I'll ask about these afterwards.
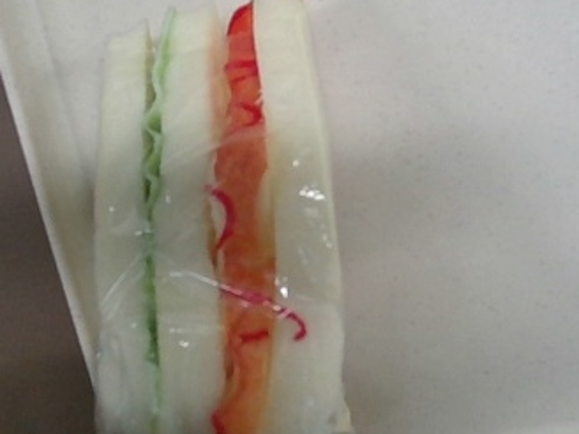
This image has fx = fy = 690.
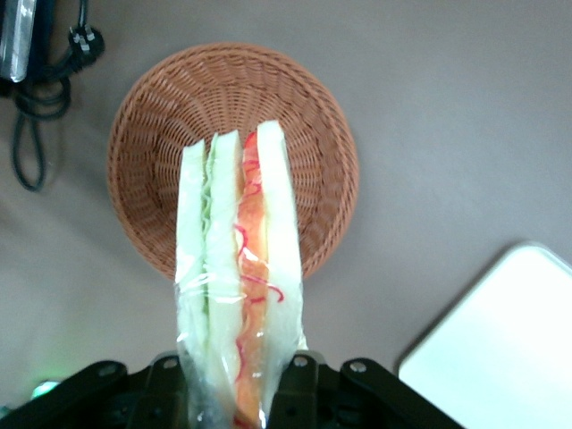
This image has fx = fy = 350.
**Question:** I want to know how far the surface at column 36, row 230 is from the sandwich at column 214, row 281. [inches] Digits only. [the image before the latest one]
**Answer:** 4.7

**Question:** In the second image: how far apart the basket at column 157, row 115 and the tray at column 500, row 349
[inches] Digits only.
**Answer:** 21.3

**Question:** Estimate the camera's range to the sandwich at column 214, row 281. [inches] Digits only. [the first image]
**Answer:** 4.7

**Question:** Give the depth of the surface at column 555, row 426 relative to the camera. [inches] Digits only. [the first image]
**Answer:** 8.4

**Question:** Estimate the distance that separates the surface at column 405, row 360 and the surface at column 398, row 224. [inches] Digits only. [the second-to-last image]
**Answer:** 1.7

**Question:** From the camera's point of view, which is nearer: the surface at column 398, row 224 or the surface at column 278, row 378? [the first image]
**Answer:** surface at column 278, row 378

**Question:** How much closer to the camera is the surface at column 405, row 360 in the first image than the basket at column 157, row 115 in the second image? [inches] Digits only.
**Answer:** 8.0

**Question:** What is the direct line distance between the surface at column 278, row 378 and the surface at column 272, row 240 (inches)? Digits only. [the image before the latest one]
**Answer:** 0.9

